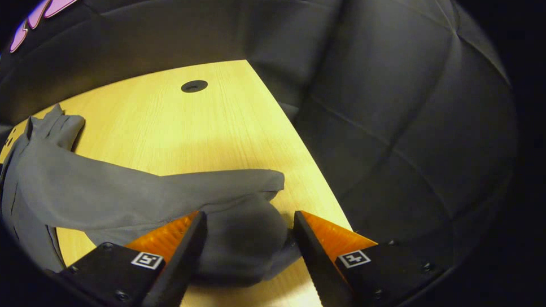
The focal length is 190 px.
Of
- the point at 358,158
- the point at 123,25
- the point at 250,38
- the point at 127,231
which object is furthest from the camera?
the point at 358,158

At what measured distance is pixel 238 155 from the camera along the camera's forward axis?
201 millimetres

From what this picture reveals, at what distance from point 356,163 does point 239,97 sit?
1.130 ft

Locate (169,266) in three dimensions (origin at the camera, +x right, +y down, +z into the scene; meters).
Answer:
(-0.050, 0.070, 0.066)

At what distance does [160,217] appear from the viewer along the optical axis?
0.442 ft

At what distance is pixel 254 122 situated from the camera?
244 millimetres

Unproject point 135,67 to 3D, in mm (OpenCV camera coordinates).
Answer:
(-320, -230, 290)

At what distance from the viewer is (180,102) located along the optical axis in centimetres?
25.9

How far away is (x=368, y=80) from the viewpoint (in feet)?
1.053

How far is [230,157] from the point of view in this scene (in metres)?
0.197

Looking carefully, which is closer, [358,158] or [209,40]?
[209,40]

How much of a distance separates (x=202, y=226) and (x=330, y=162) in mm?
431

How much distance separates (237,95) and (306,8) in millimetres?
302

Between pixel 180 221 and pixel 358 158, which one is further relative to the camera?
pixel 358 158

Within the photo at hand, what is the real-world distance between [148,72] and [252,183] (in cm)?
40.9

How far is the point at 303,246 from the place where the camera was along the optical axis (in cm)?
11.8

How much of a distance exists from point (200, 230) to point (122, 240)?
3.35 inches

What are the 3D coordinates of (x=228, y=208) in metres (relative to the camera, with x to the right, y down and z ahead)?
(-0.038, 0.058, 0.155)

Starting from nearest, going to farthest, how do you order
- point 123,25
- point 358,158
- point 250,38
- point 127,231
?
point 127,231
point 123,25
point 250,38
point 358,158

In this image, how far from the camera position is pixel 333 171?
501mm

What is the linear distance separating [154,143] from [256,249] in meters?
0.185

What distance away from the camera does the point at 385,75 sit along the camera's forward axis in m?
0.286

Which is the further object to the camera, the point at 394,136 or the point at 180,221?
the point at 394,136
